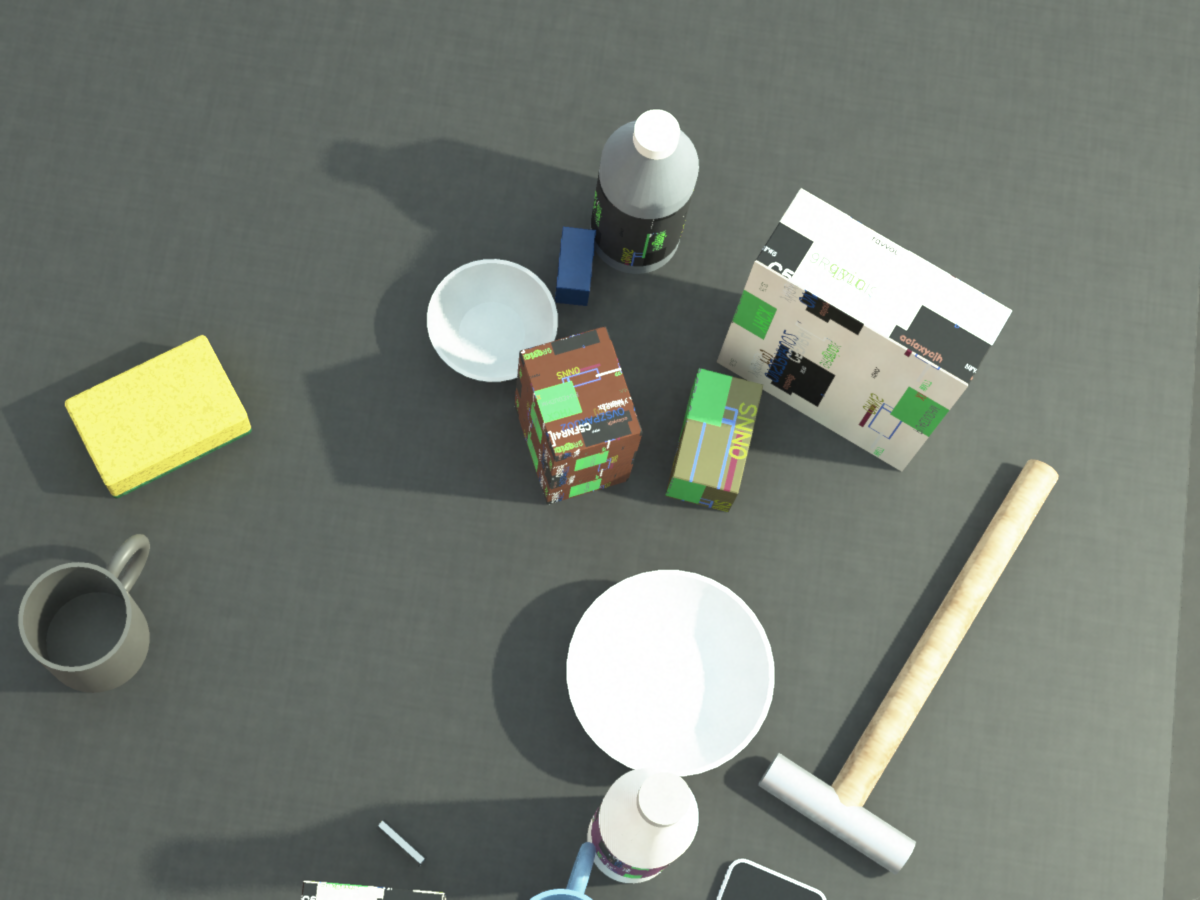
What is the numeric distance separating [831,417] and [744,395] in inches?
2.87

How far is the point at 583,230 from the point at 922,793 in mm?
469

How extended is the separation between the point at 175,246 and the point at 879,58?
0.56 metres

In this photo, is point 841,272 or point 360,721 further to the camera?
point 360,721

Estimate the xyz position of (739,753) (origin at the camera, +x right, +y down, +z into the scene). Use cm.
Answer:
(9.7, 21.1, 139.0)

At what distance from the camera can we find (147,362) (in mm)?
1403

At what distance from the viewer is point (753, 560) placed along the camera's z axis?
4.692ft

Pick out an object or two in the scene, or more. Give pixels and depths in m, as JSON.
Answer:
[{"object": "box", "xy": [858, 331], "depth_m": 1.288}, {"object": "bowl", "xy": [490, 318], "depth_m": 1.465}]

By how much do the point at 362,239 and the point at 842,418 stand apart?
14.83 inches

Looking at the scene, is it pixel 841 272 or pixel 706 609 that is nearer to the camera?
pixel 841 272

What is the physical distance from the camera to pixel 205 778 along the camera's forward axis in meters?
1.36

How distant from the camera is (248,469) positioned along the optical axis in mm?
1424

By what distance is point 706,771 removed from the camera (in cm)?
138.5

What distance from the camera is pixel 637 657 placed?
1.40 metres

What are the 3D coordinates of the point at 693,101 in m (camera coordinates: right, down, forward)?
(0.072, -0.267, 1.531)

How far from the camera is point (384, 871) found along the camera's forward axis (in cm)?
135.0

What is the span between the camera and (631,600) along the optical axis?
4.561ft
